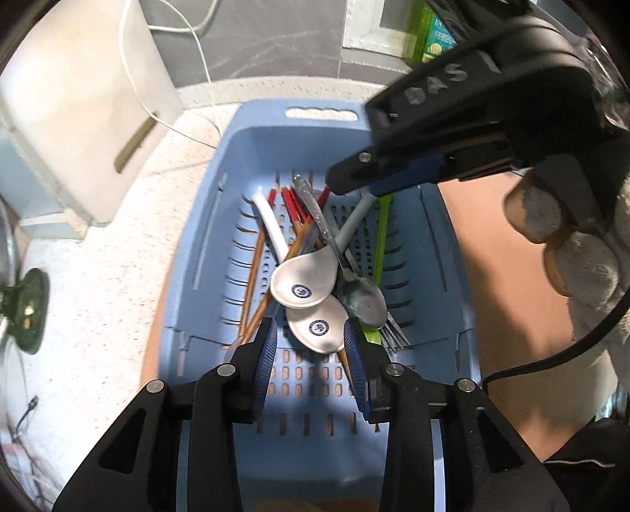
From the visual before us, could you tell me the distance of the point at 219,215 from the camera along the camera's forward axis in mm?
176

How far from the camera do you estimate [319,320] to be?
17.4 centimetres

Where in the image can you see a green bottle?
(433, 35)

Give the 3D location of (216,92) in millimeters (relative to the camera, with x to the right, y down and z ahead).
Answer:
(-170, -302, 335)

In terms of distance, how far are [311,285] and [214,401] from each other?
4.92 inches

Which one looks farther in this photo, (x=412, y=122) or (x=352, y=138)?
(x=352, y=138)

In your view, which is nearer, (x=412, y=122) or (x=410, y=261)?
(x=412, y=122)

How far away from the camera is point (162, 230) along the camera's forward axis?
23.2 centimetres

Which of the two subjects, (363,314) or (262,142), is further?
(262,142)

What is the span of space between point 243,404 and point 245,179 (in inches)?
8.44

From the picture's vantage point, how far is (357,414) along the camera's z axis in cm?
15.7

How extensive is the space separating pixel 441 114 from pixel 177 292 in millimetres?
148

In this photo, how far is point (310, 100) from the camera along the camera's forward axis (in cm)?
22.6

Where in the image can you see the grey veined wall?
(256, 35)

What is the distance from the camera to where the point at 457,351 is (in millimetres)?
122

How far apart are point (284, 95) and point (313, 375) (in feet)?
1.368

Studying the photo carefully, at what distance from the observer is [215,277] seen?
171mm

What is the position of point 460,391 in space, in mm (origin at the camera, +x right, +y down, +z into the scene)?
(50, 44, 62)

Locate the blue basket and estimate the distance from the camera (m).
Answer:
(315,136), 0.208 m

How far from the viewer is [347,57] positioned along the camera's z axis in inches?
12.09
